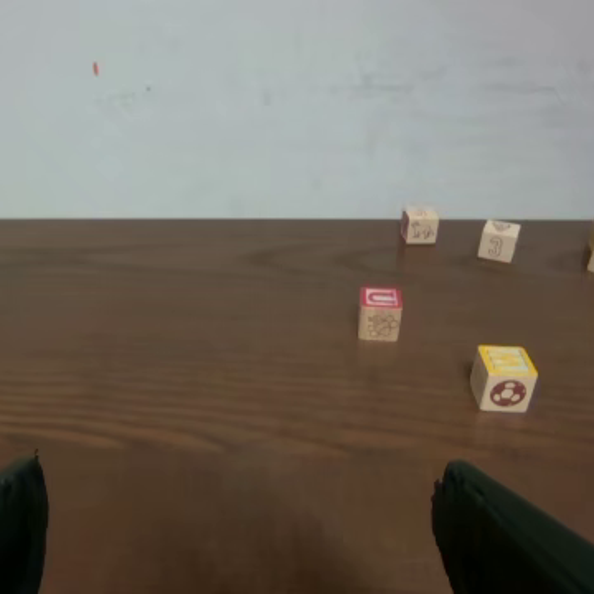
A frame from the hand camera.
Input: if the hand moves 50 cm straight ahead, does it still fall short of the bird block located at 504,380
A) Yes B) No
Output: B
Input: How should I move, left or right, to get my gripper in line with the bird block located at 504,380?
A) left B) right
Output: B
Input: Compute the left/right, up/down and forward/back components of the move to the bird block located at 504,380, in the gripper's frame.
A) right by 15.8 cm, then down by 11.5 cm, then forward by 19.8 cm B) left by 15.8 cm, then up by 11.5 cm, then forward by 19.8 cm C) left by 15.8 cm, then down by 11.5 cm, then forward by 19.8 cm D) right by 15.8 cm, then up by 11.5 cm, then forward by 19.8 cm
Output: A
